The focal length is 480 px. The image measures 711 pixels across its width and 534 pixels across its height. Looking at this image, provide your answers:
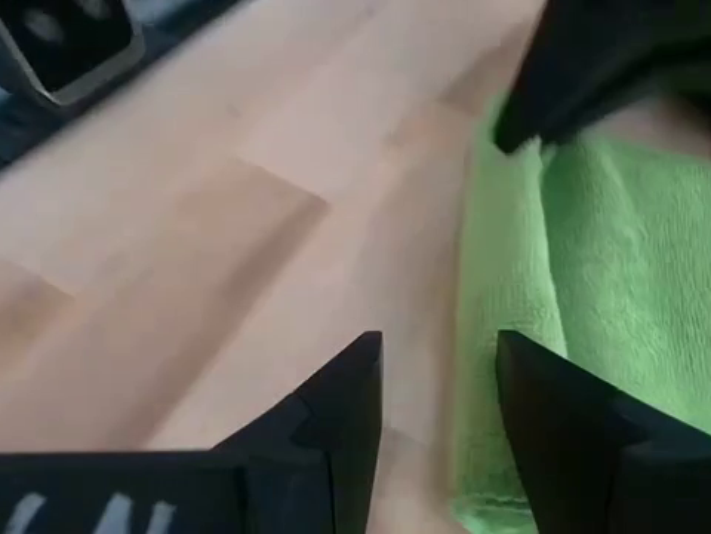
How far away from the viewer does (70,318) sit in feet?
0.46

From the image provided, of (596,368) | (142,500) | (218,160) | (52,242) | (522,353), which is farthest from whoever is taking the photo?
(218,160)

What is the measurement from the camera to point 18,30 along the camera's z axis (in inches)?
5.79

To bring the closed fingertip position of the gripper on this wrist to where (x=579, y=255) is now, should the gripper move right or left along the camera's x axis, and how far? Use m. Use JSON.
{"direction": "right", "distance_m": 0.052}

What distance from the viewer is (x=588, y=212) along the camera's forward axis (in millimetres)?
157

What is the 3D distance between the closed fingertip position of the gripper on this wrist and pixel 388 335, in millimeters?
35

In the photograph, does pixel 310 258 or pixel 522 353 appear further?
pixel 310 258

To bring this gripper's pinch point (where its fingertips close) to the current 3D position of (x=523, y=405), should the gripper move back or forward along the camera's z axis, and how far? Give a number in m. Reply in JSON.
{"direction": "back", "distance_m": 0.023}

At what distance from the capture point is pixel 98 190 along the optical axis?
0.16 meters

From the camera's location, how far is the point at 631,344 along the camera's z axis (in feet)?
0.44

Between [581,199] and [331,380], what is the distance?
12.2cm

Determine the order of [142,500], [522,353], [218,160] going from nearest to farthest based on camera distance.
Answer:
[142,500] < [522,353] < [218,160]

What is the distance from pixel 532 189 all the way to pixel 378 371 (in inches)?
3.66

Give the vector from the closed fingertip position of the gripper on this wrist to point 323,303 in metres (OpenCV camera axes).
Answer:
(-0.029, -0.008, 0.038)

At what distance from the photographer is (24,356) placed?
13.3 centimetres

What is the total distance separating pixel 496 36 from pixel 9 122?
0.653ft

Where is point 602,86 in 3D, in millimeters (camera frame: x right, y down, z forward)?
(83, -61, 156)

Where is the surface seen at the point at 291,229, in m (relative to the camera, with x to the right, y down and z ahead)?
(-0.020, -0.012, 0.159)

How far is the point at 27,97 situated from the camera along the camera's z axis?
0.545 ft

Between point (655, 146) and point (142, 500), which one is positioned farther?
point (655, 146)

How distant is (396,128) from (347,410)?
0.458 ft

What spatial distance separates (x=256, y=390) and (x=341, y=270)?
0.144 ft

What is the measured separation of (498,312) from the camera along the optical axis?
12.9cm

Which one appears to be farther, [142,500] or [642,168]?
[642,168]

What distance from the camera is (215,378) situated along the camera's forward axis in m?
0.13

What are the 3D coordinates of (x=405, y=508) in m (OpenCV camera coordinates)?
(0.012, 0.059, 0.117)

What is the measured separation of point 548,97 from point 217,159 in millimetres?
115
